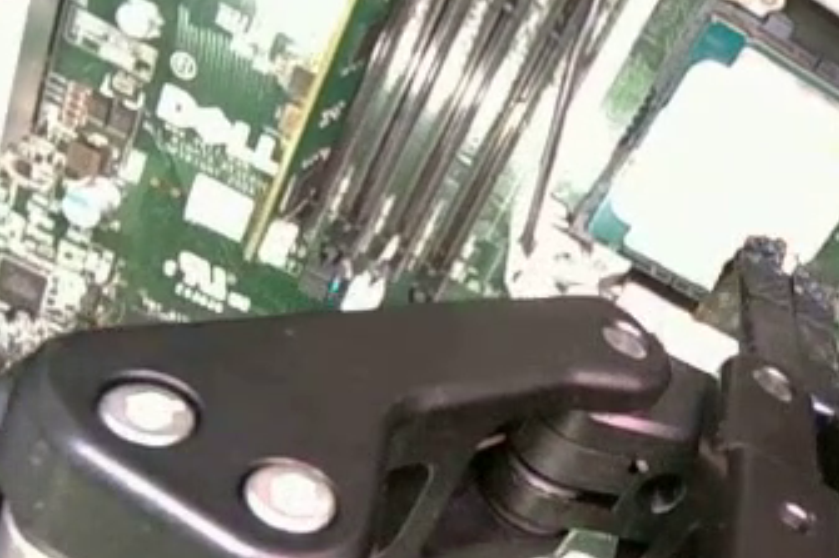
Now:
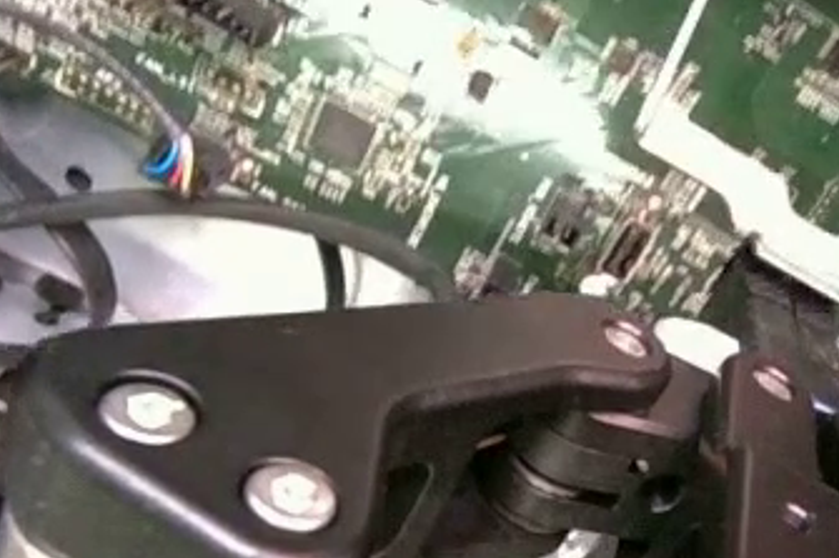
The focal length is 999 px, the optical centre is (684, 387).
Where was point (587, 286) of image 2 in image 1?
hidden
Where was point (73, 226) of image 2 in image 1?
hidden
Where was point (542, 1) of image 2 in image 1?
hidden
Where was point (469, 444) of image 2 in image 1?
on the gripper
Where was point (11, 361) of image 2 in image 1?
out of view
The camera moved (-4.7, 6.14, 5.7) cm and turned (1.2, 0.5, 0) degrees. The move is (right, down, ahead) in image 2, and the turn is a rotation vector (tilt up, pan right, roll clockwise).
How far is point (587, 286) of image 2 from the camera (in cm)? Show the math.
Same point in image 1: hidden, so can't triangulate
Depth by eye ~ 20.3 cm
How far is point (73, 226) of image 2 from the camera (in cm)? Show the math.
Same point in image 1: hidden, so can't triangulate
Depth by eye ~ 19.5 cm
